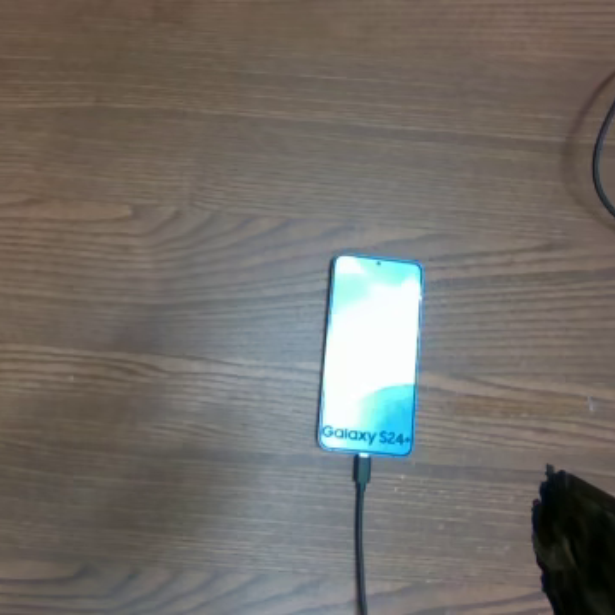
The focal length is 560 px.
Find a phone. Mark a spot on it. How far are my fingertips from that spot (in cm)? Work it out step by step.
Where the fingertips would meet: at (233, 505), depth ~ 9.5 cm
Phone: at (376, 284), depth ~ 45.4 cm
Ahead = object depth - fingertip depth = 45.4 - 9.5 = 35.9 cm
Right of the fingertips ~ 11.3 cm
Down from the fingertips ~ -5.3 cm
Distance = sqrt(ahead**2 + right**2 + down**2) = sqrt(35.9**2 + 11.3**2 + (-5.3)**2) = 38.0 cm
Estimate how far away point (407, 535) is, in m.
0.43
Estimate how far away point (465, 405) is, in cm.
45.0
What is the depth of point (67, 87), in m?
0.48
